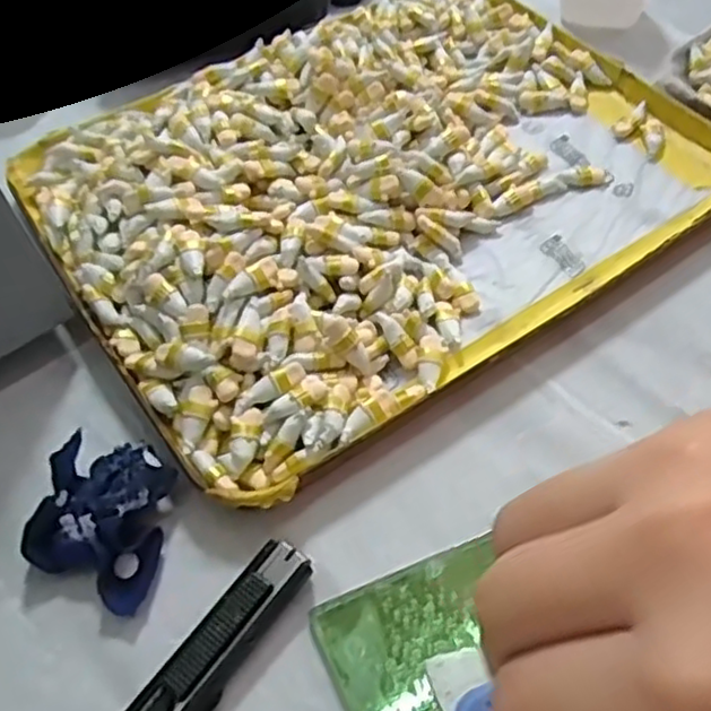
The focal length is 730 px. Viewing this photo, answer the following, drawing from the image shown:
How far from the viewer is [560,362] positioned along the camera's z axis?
251 mm

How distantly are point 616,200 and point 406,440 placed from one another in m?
0.135

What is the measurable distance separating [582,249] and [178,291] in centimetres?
14.8

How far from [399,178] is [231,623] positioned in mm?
168

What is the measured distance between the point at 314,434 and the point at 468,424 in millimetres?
51

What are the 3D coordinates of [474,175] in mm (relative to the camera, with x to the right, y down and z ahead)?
(47, -71, 287)

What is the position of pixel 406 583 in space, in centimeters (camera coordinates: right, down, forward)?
(1.5, 6.5, 20.7)

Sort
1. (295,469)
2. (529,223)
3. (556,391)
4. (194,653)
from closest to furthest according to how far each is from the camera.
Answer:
(194,653) → (295,469) → (556,391) → (529,223)

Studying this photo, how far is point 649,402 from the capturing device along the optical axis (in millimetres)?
238

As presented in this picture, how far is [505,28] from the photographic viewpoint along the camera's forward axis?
0.354m

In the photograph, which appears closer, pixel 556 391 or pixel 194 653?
pixel 194 653

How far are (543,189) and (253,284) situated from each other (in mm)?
124

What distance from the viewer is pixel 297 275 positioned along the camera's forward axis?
0.258m

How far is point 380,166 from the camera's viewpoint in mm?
281

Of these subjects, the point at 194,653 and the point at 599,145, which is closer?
the point at 194,653

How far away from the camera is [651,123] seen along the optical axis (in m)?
0.309

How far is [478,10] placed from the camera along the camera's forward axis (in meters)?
0.352

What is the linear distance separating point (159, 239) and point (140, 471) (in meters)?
0.084

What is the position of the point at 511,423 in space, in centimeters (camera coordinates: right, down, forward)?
(5.1, 2.2, 23.6)

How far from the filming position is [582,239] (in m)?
0.277

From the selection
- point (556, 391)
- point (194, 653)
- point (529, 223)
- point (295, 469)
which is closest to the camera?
point (194, 653)

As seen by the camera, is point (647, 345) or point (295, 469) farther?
point (647, 345)

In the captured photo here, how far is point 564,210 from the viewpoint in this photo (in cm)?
28.7
